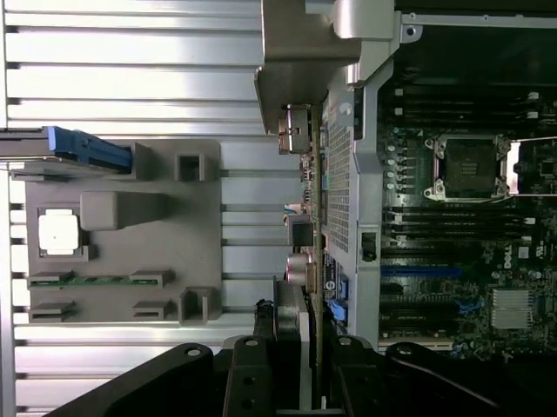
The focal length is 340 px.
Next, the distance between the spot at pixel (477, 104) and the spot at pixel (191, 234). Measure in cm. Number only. 35.1
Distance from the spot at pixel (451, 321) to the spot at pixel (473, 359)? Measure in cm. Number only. 5.0
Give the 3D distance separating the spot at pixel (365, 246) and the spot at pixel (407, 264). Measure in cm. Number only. 17.7
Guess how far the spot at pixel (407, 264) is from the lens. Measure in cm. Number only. 38.2
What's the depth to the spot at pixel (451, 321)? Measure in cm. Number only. 38.7
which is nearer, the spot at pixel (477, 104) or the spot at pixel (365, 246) spot at pixel (365, 246)
